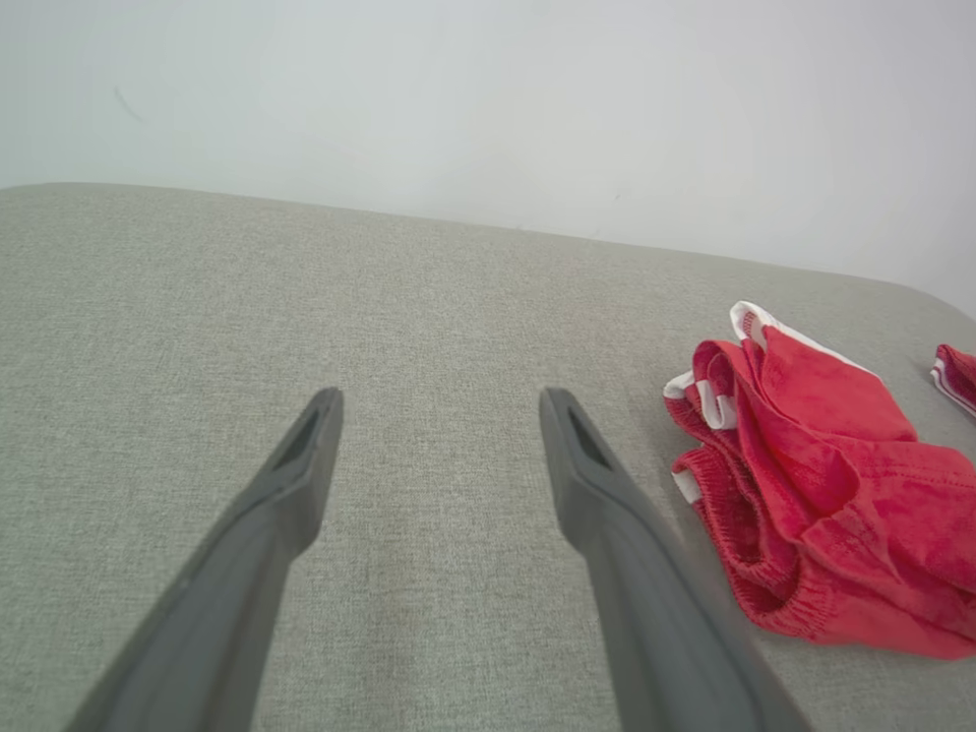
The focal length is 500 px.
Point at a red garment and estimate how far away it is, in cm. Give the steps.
Location: (840, 509)
Edge pixels: (756, 338), (914, 651)
Apparent size = √((914 − 756)² + (651 − 338)²) = 351 px
Physical size ≈ 14.4 cm
Depth = focal length × physical size / apparent size = 500 × 14.4 / 351 = 20.5 cm
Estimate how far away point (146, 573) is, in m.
0.180
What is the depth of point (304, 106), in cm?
51.9
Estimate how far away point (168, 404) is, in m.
0.232
